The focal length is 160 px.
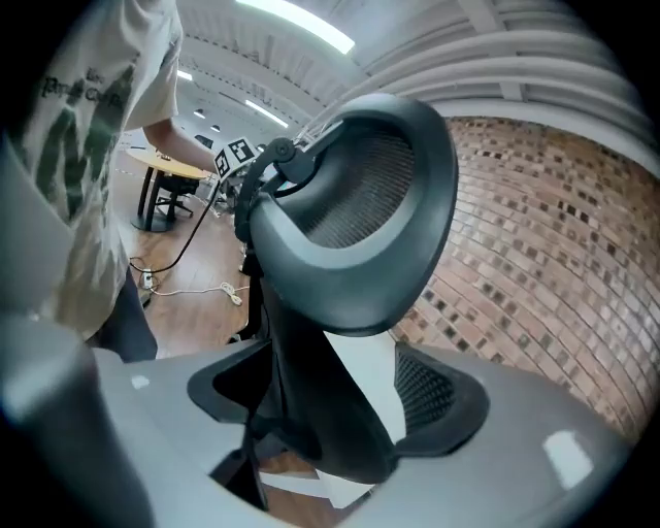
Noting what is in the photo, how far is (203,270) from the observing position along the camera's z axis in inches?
50.67

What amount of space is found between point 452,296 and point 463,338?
0.602ft

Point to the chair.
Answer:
[351,217]

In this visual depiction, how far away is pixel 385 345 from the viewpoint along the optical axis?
0.616m

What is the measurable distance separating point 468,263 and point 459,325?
0.269 metres

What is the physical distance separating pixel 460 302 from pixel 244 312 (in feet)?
4.884

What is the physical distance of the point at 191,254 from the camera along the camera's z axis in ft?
4.362

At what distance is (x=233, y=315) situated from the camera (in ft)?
3.707

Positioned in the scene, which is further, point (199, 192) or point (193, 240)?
point (199, 192)

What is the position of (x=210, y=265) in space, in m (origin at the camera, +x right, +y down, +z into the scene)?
(-1.271, 0.010, 1.410)

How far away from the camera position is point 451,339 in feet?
1.669

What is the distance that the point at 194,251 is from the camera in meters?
1.402

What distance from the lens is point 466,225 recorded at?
594 mm

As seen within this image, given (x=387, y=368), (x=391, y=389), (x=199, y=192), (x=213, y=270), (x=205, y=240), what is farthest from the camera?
(x=199, y=192)

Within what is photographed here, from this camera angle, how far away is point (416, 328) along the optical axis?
64.1 cm

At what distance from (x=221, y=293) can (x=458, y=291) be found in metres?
1.679

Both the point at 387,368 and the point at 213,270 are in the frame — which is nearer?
the point at 387,368

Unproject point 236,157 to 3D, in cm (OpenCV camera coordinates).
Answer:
(-19.7, -22.5, 25.8)
